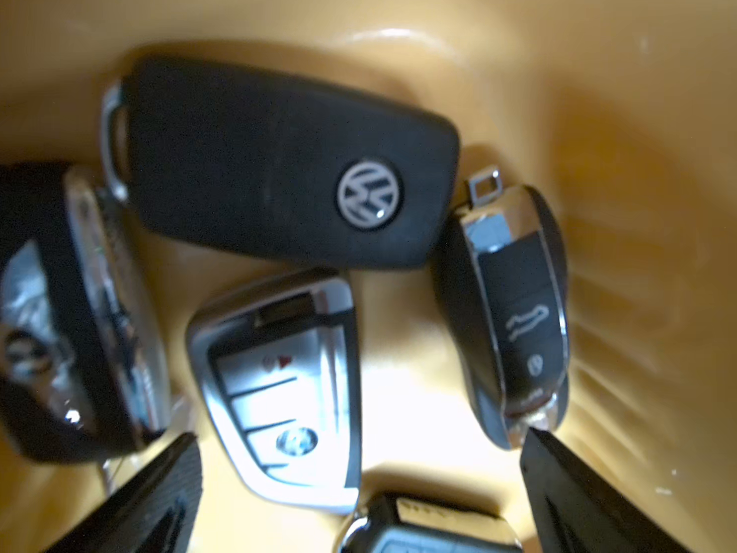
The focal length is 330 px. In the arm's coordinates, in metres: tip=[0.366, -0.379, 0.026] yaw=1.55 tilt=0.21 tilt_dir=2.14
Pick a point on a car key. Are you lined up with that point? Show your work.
Car key: pixel (400, 522)
Spot straight below the gripper: (358, 447)
Error right in the picture: about 0.015 m
Error up in the picture: about -0.034 m
Picture right, in the arm's axes = (cos(yaw), sin(yaw)) = (cos(1.55), sin(1.55)) = (0.021, 1.000)
Picture up, in the arm's axes = (-sin(yaw), cos(yaw)) = (-1.000, 0.021)
Move = error right * picture right + error up * picture up = 0.015 * (0.021, 1.000) + (-0.034) * (-1.000, 0.021) = (0.034, 0.014) m
Goal = tip + move = (0.366, -0.379) + (0.034, 0.014) = (0.400, -0.365) m
Length of the move = sqrt(0.034^2 + 0.014^2) = 0.037 m
Lined up (within 0.02 m)? 0.037 >= 0.02, so no
